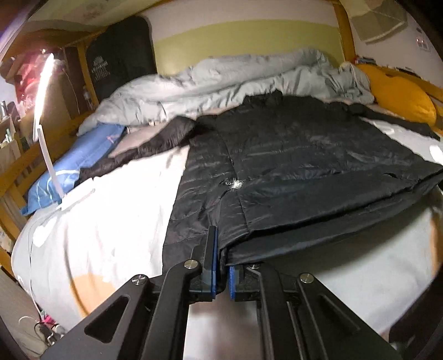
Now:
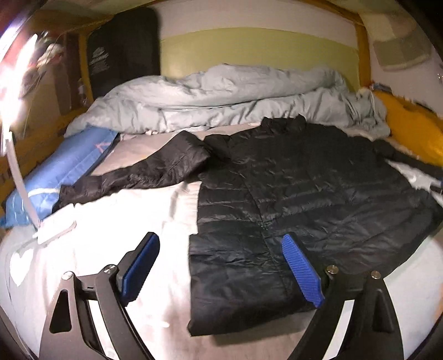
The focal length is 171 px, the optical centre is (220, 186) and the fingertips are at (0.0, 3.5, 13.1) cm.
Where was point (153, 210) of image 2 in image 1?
[154, 166]
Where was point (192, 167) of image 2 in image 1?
[184, 135]
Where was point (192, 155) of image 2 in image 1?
[183, 126]
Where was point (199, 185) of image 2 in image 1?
[189, 146]
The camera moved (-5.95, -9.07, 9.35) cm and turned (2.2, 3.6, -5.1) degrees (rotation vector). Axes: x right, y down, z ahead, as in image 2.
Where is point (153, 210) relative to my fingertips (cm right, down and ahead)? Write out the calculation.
Match in image 1: (154, 166)
Lens distortion: too large to triangulate
Depth by eye ~ 29.4 cm
Right of the camera ~ -12.3 cm
Down from the camera ~ 4.4 cm
Offset = (right, down, depth) - fingertips = (-12.3, 4.4, 29.4) - (0.0, 3.5, 13.1) = (-12.3, 0.9, 16.3) cm
Between the fingers? no
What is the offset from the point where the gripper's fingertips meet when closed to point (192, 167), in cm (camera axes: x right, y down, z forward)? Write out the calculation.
Match in image 1: (184, 135)
Lens distortion: too large to triangulate
Depth by eye ~ 34.7 cm
Right of the camera = (x - centre x) * depth / focal length = (192 - 220) * 34.7 / 171 = -5.7 cm
Down from the camera = (y - centre y) * depth / focal length = (167 - 186) * 34.7 / 171 = -3.9 cm
Offset = (right, down, depth) - fingertips = (-5.7, -3.9, 34.7) - (0.0, 3.5, 13.1) = (-5.7, -7.4, 21.6) cm
Between the fingers? no
